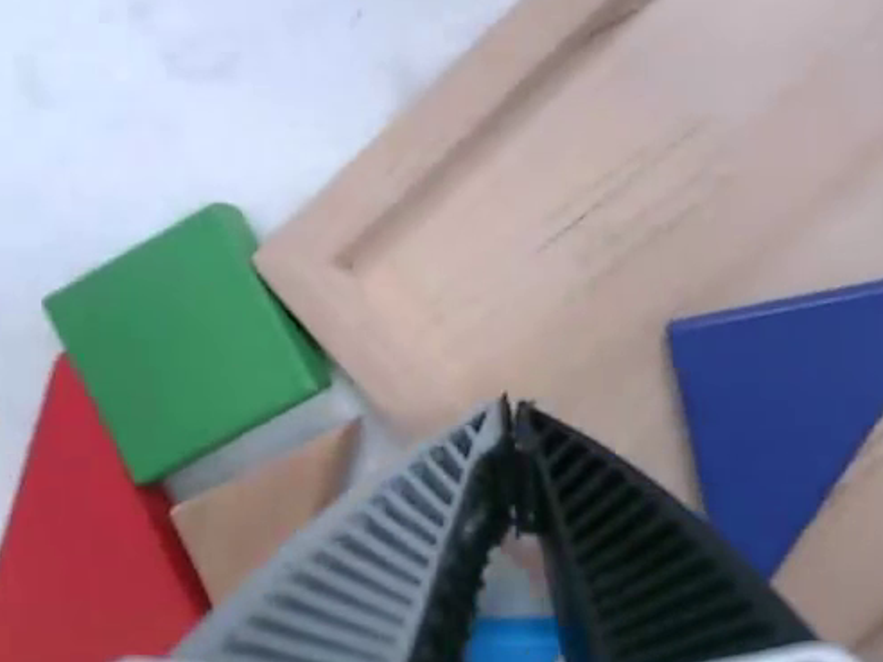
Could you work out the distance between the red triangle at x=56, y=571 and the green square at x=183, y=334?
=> About 0.05 metres
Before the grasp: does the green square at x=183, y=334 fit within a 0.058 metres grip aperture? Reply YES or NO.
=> YES
